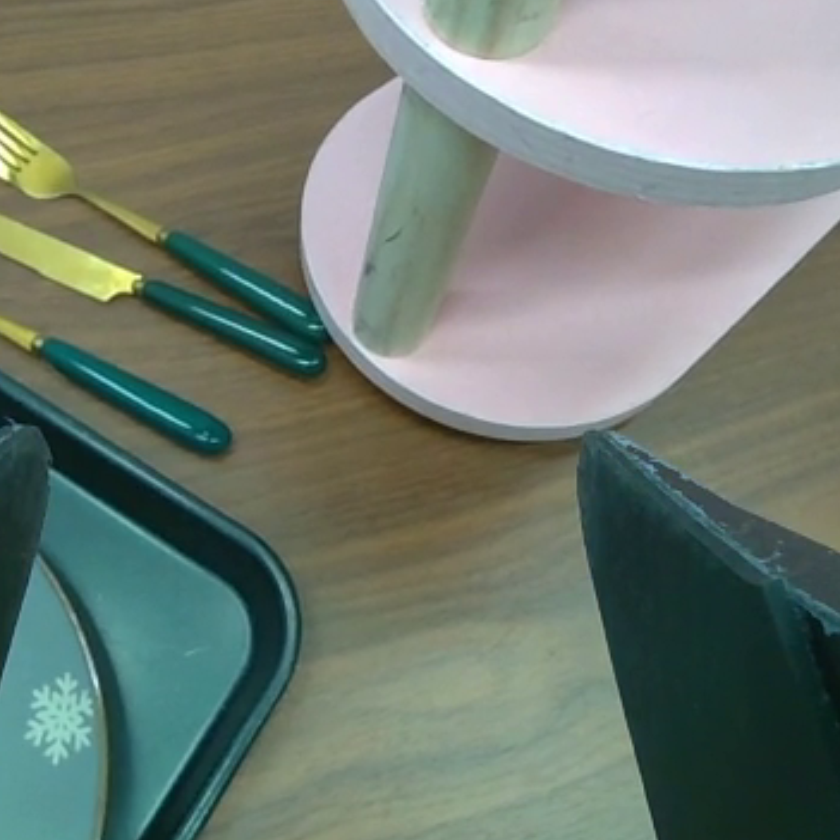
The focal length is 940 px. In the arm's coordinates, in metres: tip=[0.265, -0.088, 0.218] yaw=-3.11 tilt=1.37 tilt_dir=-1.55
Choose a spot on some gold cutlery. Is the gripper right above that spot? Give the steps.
Gold cutlery: pixel (120, 276)
Spot straight below the gripper: (291, 647)
Gap right in the picture ≈ -0.075 m
Gap up in the picture ≈ 0.146 m
Picture right, in the arm's axes = (cos(yaw), sin(yaw)) = (cos(-3.11), sin(-3.11)) = (-1.000, -0.032)
Picture up, in the arm's axes = (-sin(yaw), cos(yaw)) = (0.032, -1.000)
Move = gap right × picture right + gap up × picture up = -0.075 × (-1.000, -0.032) + 0.146 × (0.032, -1.000) = (0.080, -0.144) m
New position = tip + move = (0.265, -0.088) + (0.080, -0.144) = (0.345, -0.232) m
Distance to move = √(0.080² + (-0.144)²) = 0.165 m
Lined up (within 0.02 m)? 0.165 ≥ 0.02, so no
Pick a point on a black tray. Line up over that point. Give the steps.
Black tray: pixel (180, 599)
Spot straight below the gripper: (291, 647)
Gap right in the picture ≈ -0.039 m
Gap up in the picture ≈ 0.018 m
Picture right, in the arm's axes = (cos(yaw), sin(yaw)) = (cos(-3.11), sin(-3.11)) = (-1.000, -0.032)
Picture up, in the arm's axes = (-sin(yaw), cos(yaw)) = (0.032, -1.000)
Move = gap right × picture right + gap up × picture up = -0.039 × (-1.000, -0.032) + 0.018 × (0.032, -1.000) = (0.040, -0.017) m
New position = tip + move = (0.265, -0.088) + (0.040, -0.017) = (0.305, -0.105) m
Distance to move = √(0.040² + (-0.017)²) = 0.043 m
Lined up before moving (within 0.02 m)? 0.043 ≥ 0.02, so no
